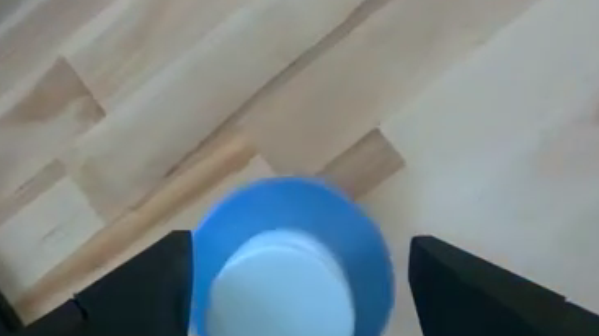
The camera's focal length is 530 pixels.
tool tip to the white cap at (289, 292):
0.7in.
